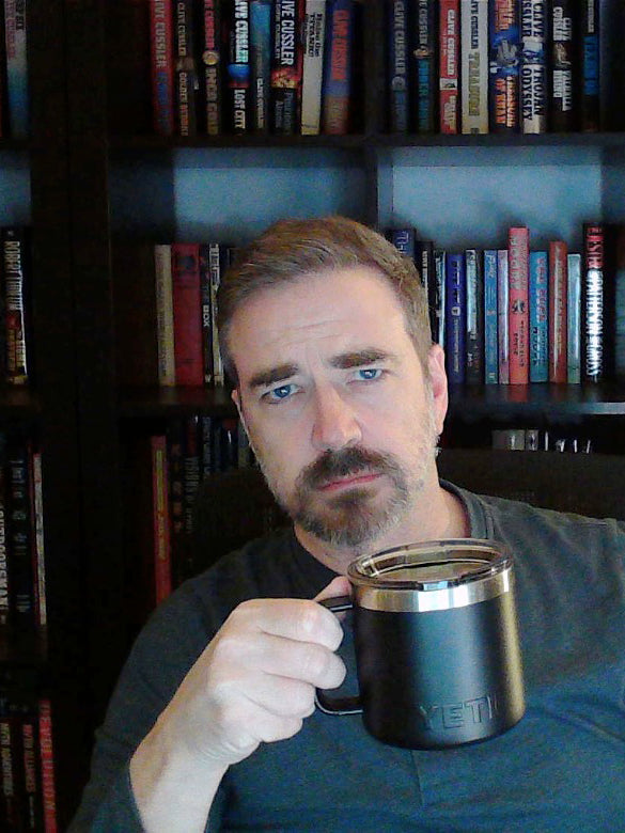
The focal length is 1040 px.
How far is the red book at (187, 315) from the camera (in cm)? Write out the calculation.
Edges: (185, 243), (190, 387)
Real size: about 26.1 cm
Size in the image = sqrt((190 - 185)^2 + (387 - 243)^2) = 144 px
Depth = focal length * real size / size in the image = 1040 * 26.1 / 144 = 188.5 cm
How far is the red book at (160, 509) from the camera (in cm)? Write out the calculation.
Edges: (159, 435), (163, 598)
Real size: about 29.7 cm
Size in the image = sqrt((163 - 159)^2 + (598 - 435)^2) = 163 px
Depth = focal length * real size / size in the image = 1040 * 29.7 / 163 = 189.5 cm
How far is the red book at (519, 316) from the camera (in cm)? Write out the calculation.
Edges: (518, 227), (517, 386)
Real size: about 28.5 cm
Size in the image = sqrt((518 - 517)^2 + (386 - 227)^2) = 159 px
Depth = focal length * real size / size in the image = 1040 * 28.5 / 159 = 186.4 cm
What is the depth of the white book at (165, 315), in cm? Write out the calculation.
Edges: (163, 244), (166, 387)
Real size: about 25.8 cm
Size in the image = sqrt((166 - 163)^2 + (387 - 244)^2) = 143 px
Depth = focal length * real size / size in the image = 1040 * 25.8 / 143 = 187.6 cm
